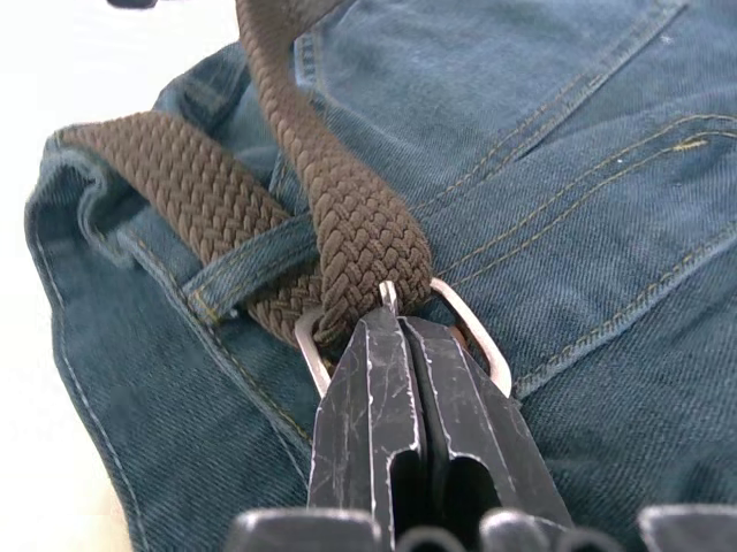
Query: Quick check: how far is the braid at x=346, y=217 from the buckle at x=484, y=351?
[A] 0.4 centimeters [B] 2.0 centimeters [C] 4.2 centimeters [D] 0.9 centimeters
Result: C
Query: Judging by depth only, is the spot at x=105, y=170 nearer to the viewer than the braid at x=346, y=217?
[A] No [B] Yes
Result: A
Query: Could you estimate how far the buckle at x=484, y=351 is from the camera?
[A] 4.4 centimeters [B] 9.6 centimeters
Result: B
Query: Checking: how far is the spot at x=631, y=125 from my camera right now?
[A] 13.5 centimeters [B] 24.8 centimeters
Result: A
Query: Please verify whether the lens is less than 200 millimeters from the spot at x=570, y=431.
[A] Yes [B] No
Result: A
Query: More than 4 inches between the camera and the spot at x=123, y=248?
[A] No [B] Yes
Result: B
